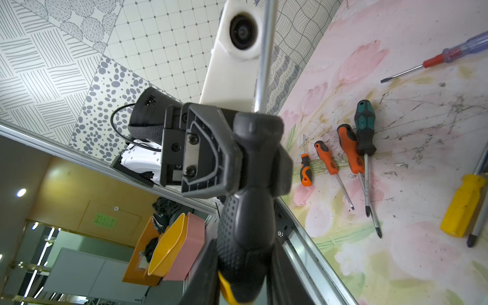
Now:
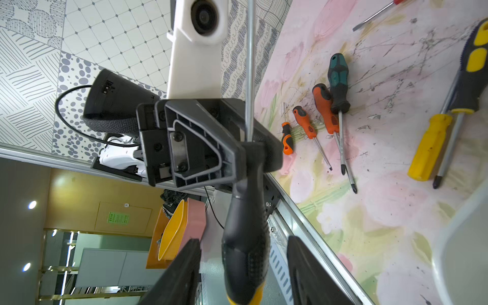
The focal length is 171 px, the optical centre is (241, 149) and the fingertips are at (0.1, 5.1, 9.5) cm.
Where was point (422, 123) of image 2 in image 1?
[453, 180]
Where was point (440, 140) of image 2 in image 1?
[474, 199]
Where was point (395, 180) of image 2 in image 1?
[424, 231]
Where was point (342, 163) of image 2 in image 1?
[366, 205]
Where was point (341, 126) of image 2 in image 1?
[366, 168]
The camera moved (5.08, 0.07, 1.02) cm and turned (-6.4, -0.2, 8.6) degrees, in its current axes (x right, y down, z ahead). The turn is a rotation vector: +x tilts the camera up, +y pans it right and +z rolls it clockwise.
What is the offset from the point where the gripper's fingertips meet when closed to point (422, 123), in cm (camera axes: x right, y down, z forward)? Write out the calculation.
Match in image 1: (453, 180)
Lens distortion: small
Without the rotation = (453, 180) rotated by (6.4, 0.2, -8.6) degrees = (455, 129)
Disparity in x = 455 - 422 = 33 px
Pixels from centre = 455 - 241 = 214 px
Depth = (focal length * move right - pixels from centre * move ahead) / disparity = (171 * 5.08 - 214 * 1.02) / 33 = (868.68 - 218.28) / 33 = 650.4 / 33 = 19.7 cm
Right of the camera ≈ 21.0 cm
Down from the camera ≈ -2.7 cm
From the fingertips = (right, down, depth) - fingertips = (21.0, -2.7, 19.7) - (0.1, 5.1, 9.5) = (20.9, -7.8, 10.2) cm
Is that point where the fingertips would close? no
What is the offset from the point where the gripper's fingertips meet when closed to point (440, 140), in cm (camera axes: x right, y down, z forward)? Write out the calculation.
Match in image 1: (474, 199)
Lens distortion: small
Without the rotation = (474, 199) rotated by (6.4, 0.2, -8.6) degrees = (476, 144)
Disparity in x = 476 - 440 = 36 px
Pixels from centre = 476 - 241 = 235 px
Depth = (focal length * move right - pixels from centre * move ahead) / disparity = (171 * 5.08 - 235 * 1.02) / 36 = (868.68 - 239.7) / 36 = 628.98 / 36 = 17.5 cm
Right of the camera = (x - centre x) * depth / focal length = (440 - 241) * 17.5 / 171 = 20.4 cm
Down from the camera = (y - centre y) * depth / focal length = (140 - 149) * 17.5 / 171 = -0.9 cm
From the fingertips = (right, down, depth) - fingertips = (20.4, -0.9, 17.5) - (0.1, 5.1, 9.5) = (20.3, -6.0, 8.0) cm
Is that point where the fingertips would close? no
